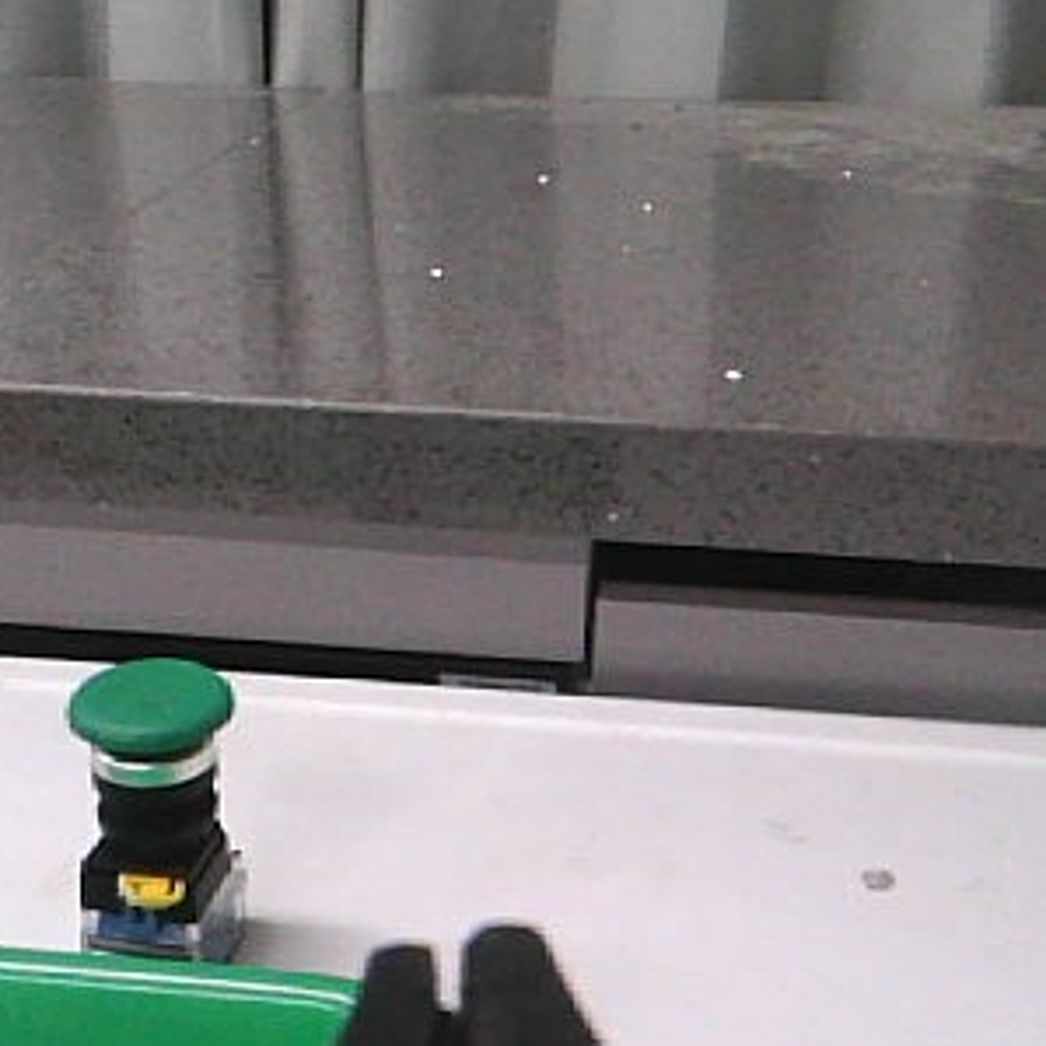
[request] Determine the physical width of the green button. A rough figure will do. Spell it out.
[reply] Thirty-six millimetres.
